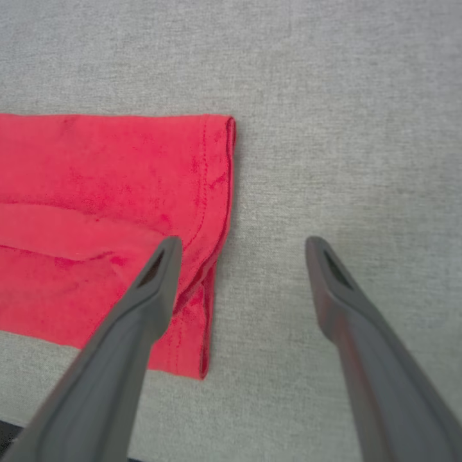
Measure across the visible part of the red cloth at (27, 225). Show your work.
True size ~ 14.2 cm
Edge pixels: (25, 334), (31, 116)
Apparent size = sqrt((31 - 25)**2 + (334 - 116)**2) = 218 px
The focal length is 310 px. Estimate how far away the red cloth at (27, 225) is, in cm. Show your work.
Depth = focal length * true size / apparent size = 310 * 14.2 / 218 = 20.2 cm
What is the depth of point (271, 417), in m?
0.163
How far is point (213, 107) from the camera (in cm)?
18.2
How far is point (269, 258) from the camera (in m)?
0.168
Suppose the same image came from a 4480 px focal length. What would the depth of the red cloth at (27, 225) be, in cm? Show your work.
Depth = focal length * true size / apparent size = 4480 * 14.2 / 218 = 291.8 cm
